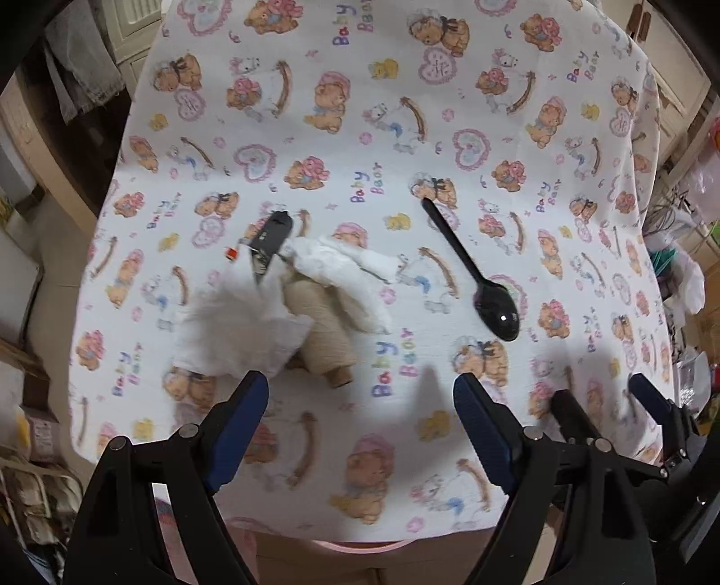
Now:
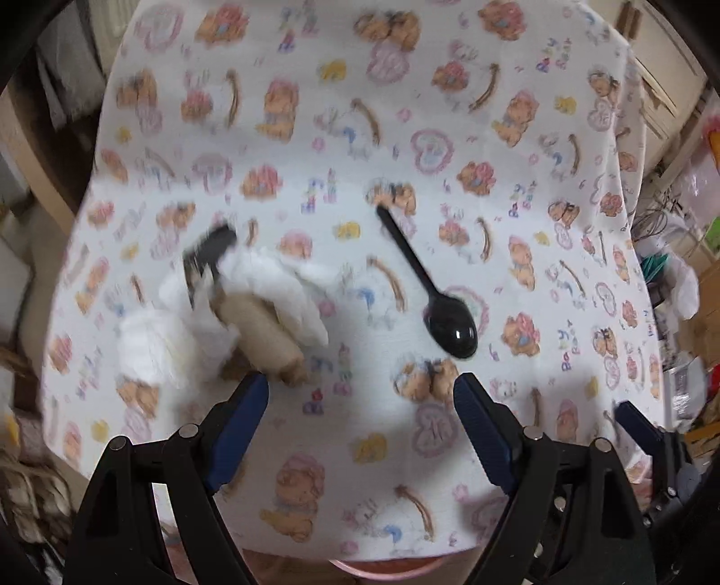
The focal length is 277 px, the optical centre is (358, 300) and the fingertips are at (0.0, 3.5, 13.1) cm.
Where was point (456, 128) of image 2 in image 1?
[493, 129]
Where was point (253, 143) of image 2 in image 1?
[300, 134]
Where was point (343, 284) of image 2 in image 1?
[400, 272]
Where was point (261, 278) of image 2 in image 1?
[330, 266]
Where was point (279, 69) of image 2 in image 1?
[331, 63]
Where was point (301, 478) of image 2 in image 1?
[371, 459]
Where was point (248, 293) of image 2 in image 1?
[313, 281]
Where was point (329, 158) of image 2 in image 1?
[375, 151]
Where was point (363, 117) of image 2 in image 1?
[410, 114]
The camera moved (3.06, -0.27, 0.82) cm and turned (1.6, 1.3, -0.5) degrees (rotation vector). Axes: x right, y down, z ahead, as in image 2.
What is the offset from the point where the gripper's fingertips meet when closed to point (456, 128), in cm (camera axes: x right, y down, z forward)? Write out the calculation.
In image 1: (493, 129)
Lens distortion: too large to triangulate
Depth by eye: about 15.9 cm
Right of the camera: about 6.9 cm
Down from the camera: about -12.1 cm
Offset = (right, down, depth) - fingertips = (6.9, -12.1, 15.9) - (0.0, 3.5, 13.1) = (6.9, -15.6, 2.8) cm
Would closing now pinch that exact spot? no
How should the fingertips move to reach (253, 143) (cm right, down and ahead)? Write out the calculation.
In image 1: (300, 134)
Lens distortion: too large to triangulate
Depth by eye: about 16.5 cm
Right of the camera: about -7.5 cm
Down from the camera: about -11.2 cm
Offset = (right, down, depth) - fingertips = (-7.5, -11.2, 16.5) - (0.0, 3.5, 13.1) = (-7.5, -14.7, 3.4) cm
Would closing now pinch that exact spot? no
